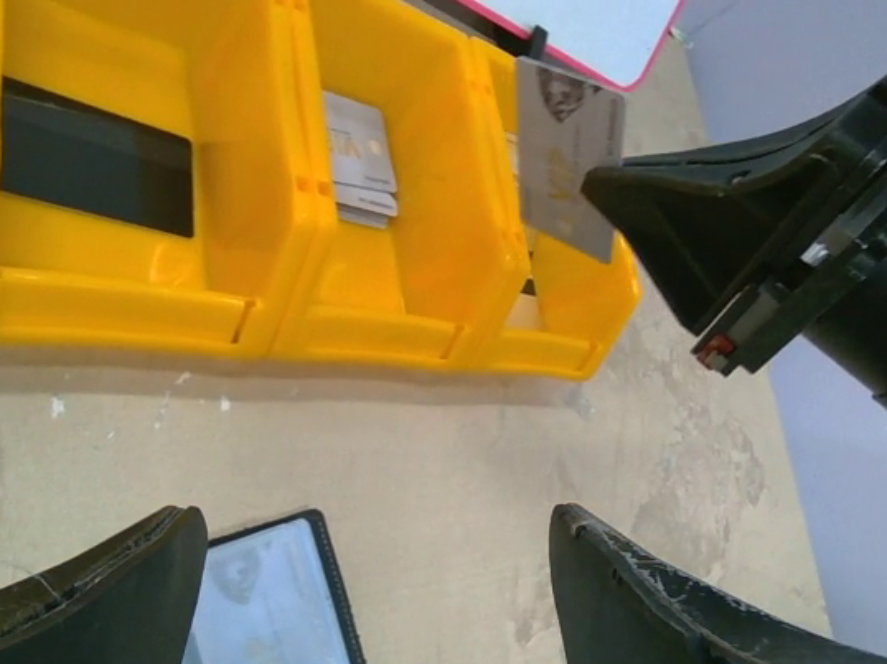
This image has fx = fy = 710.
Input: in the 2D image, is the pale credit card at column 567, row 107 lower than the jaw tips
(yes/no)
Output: no
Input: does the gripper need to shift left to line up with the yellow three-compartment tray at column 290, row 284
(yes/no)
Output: yes
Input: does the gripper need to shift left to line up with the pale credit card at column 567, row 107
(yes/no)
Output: no
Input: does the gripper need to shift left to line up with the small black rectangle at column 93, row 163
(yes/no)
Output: yes
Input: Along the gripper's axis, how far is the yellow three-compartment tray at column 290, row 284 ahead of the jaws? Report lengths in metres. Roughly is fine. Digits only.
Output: 0.15
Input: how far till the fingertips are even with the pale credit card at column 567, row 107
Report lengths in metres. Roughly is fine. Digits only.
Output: 0.19
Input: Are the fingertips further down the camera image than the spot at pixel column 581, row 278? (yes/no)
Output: yes
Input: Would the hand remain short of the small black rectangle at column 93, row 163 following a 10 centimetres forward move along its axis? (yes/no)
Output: yes
